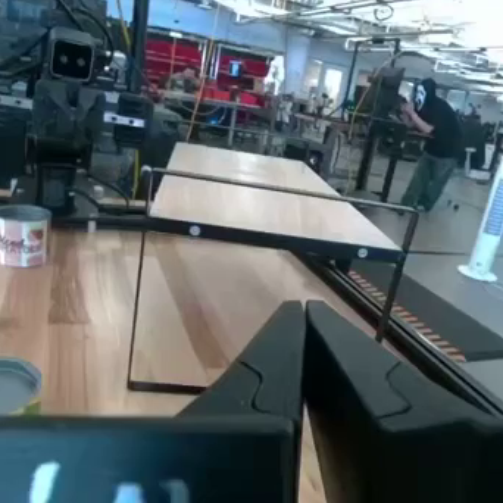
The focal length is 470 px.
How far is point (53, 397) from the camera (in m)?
0.358
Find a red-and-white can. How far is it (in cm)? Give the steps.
Position in the image: (19, 221)
Edges: (22, 205), (22, 266)
Span in the image = 266 - 205 = 61 px
True span ≈ 7.6 cm
Depth = focal length × true span / span in the image = 470 × 7.6 / 61 = 58.6 cm
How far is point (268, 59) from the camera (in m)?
4.596
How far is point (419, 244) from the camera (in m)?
4.085
